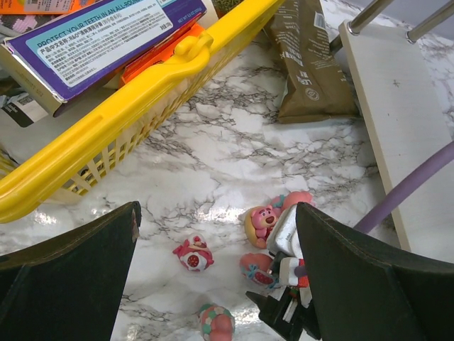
Measured along the approach axis, the fingertips are short of the pink plastic toy at pixel (194, 255) by 51mm.
To line the gripper up with the pink plastic toy at pixel (194, 255), it needs to move 33mm left.
